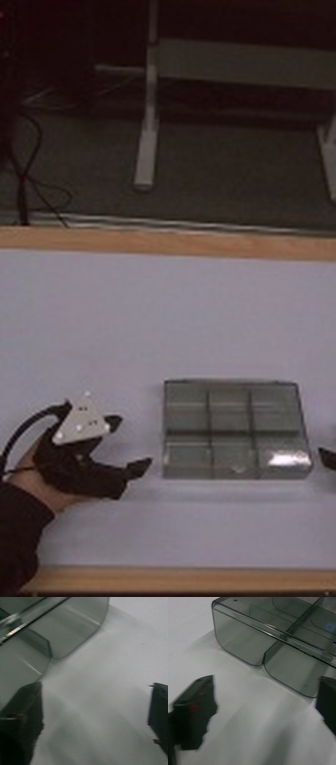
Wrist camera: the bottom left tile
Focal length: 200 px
Relative to the camera, the point at (x=73, y=647) is deeper than the point at (x=113, y=709) by 2.3 cm.
The estimated distance from the point at (x=111, y=617) to the point at (x=147, y=659) is 5.2 cm.
Of the pair the point at (x=81, y=615) and the point at (x=143, y=624), the one farther out is the point at (x=143, y=624).
The vector from the point at (x=113, y=709) to the point at (x=143, y=624) has a length of 8.2 cm.
